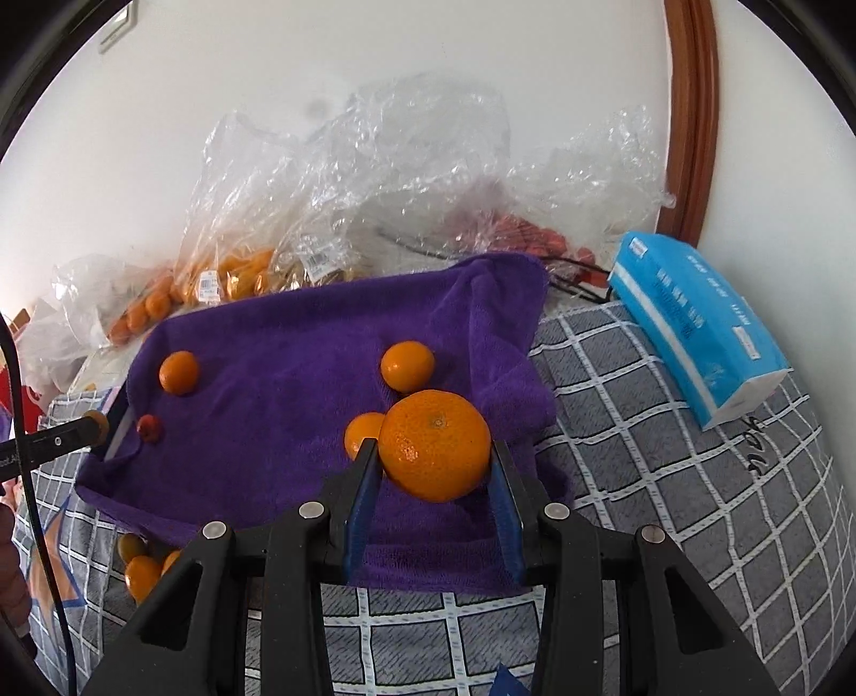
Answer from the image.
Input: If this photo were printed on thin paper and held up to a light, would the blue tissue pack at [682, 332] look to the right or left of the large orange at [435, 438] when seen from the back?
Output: Left.
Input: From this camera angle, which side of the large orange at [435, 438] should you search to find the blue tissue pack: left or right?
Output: Right.
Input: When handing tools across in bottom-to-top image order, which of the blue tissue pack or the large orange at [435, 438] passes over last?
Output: The blue tissue pack.
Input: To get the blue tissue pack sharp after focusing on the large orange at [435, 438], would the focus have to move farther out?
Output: Yes.
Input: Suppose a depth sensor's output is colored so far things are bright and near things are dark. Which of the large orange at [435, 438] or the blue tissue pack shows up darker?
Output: The large orange.
